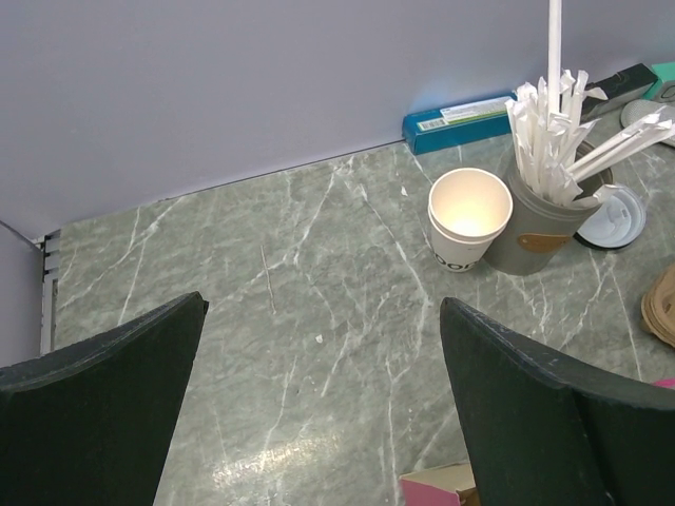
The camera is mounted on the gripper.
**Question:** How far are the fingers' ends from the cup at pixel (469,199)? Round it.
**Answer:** 35 centimeters

